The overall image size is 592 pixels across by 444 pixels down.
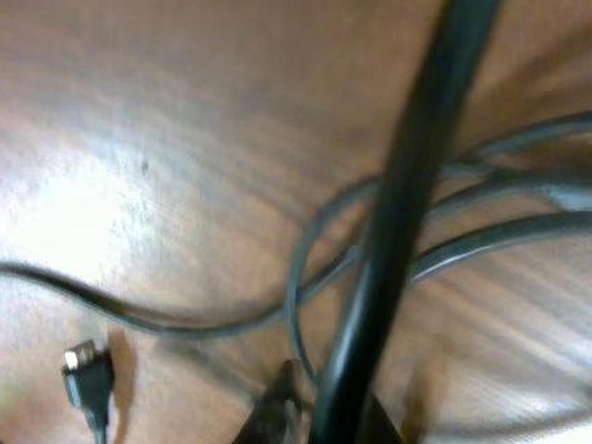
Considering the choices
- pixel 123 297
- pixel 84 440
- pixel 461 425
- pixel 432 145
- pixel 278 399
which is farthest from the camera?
pixel 84 440

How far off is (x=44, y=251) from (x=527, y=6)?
9.56 inches

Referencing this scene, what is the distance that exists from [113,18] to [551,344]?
21.1 centimetres

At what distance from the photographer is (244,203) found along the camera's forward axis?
18.7 cm

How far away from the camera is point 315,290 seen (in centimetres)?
18.5

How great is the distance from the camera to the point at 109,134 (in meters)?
0.203

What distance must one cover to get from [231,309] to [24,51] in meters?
0.149

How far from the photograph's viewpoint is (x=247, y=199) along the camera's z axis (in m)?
0.186

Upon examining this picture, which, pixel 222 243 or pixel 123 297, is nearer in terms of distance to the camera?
pixel 222 243

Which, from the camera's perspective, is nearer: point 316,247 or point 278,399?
point 278,399

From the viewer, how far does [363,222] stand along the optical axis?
169 mm

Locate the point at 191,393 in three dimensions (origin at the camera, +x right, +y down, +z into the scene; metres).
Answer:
(-0.053, 0.088, 0.230)

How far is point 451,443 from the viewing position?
7.14 inches

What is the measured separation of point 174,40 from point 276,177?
67mm

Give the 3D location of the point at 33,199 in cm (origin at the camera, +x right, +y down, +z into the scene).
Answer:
(-13.2, -1.1, 23.3)

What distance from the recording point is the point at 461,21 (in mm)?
138

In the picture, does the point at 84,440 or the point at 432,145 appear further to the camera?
the point at 84,440

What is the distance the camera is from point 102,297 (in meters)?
0.234

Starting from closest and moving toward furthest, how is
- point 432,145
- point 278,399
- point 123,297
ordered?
point 278,399 → point 432,145 → point 123,297

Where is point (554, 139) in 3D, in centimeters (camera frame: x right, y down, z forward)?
(8.2, -2.6, 13.7)

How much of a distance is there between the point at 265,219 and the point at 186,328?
0.074 metres

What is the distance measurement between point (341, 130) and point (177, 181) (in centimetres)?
7.7

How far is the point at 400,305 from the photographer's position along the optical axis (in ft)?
0.566
